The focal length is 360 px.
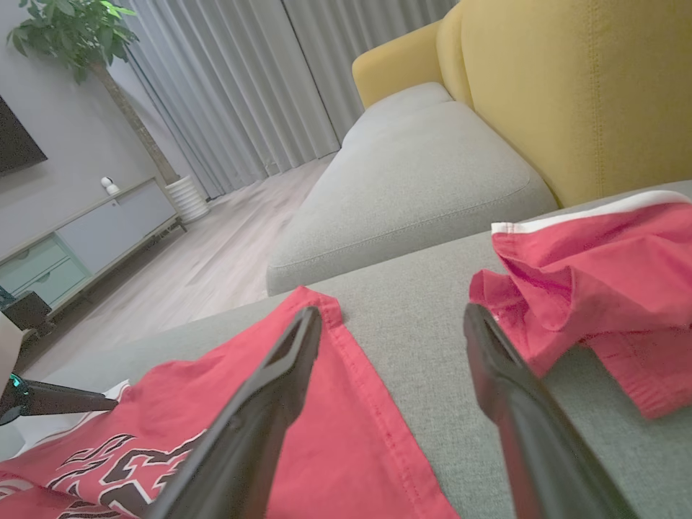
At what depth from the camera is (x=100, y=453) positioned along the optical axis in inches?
11.87

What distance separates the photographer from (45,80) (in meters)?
2.83

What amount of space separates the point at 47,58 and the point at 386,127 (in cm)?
300.6

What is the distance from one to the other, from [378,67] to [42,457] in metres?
2.80

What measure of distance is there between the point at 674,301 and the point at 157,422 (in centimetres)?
38.8

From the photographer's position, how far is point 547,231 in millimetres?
254

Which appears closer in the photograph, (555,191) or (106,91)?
(555,191)

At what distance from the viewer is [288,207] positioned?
2.50 m

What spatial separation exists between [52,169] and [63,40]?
0.96m

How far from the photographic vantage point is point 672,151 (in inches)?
16.22

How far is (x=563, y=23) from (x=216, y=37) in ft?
12.34

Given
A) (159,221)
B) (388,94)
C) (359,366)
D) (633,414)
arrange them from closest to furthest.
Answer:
(633,414) → (359,366) → (388,94) → (159,221)

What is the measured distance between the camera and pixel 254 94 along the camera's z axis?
12.008 feet

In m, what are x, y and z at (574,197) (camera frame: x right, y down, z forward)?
(0.357, -0.099, 0.525)

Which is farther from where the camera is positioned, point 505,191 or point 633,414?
point 505,191

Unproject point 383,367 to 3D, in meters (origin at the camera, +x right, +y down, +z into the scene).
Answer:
(0.029, 0.083, 0.268)

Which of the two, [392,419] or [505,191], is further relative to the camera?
[505,191]

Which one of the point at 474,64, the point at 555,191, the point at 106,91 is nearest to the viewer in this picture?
the point at 555,191

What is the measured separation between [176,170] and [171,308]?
253.1 centimetres

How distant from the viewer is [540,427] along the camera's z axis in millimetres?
60

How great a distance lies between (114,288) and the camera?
255.7cm

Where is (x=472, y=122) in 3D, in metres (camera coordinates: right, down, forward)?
(0.353, -0.383, 0.986)

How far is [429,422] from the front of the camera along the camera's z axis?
0.21 m
